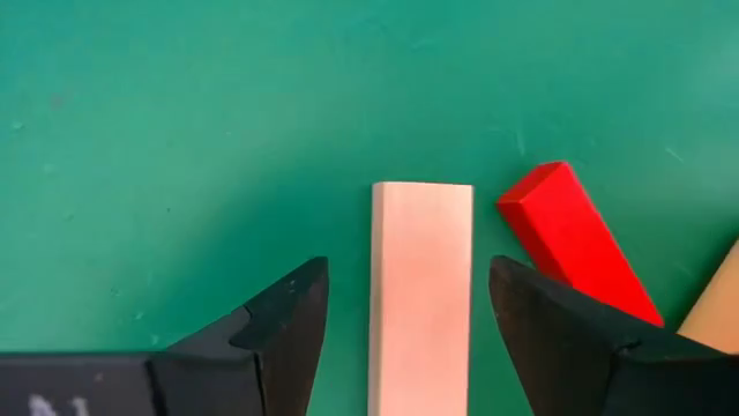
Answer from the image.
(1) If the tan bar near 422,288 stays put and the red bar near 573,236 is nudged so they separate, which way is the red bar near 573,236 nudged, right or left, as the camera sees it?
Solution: right
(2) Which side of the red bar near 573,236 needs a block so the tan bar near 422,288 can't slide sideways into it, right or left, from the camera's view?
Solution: left
